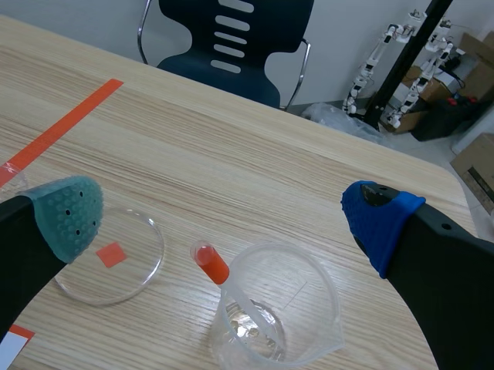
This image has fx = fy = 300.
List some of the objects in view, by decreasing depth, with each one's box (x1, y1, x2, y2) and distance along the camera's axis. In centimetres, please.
- cardboard box: [402, 66, 452, 103], 161.3 cm
- clear plastic bag: [302, 103, 394, 149], 152.2 cm
- dark blue chair: [157, 0, 313, 109], 96.1 cm
- orange tape strip: [0, 79, 124, 187], 32.5 cm
- clear petri dish: [0, 162, 28, 203], 29.3 cm
- clear plastic beaker: [211, 244, 343, 370], 27.5 cm
- clear petri dish: [56, 208, 164, 305], 27.3 cm
- orange tape strip: [9, 325, 35, 341], 21.8 cm

